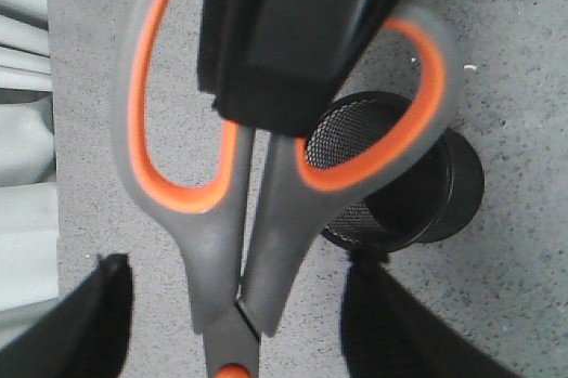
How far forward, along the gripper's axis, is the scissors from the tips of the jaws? Estimated 10 mm.
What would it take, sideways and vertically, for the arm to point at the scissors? Needs 0 mm to the left and 12 mm down to point at the scissors.
